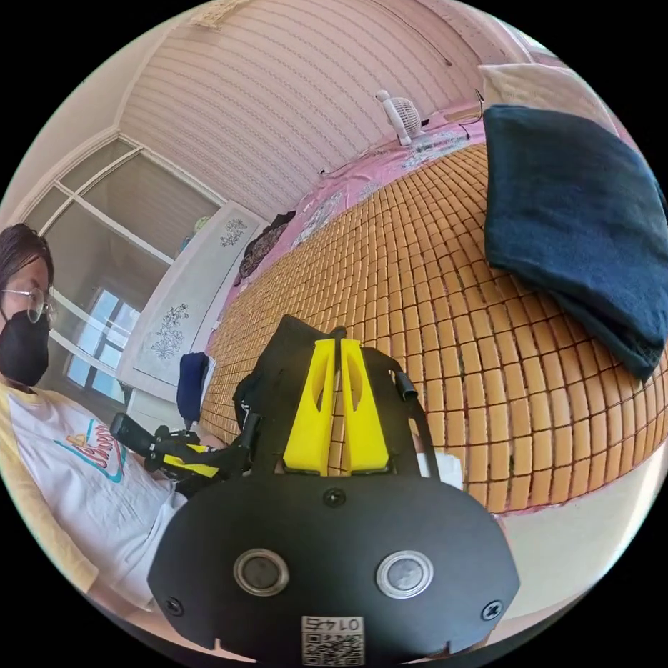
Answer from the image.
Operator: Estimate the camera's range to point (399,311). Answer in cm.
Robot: 29.6 centimetres.
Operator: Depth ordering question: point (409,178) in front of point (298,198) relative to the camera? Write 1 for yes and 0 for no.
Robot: 1
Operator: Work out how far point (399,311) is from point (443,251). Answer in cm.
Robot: 13.1 centimetres.
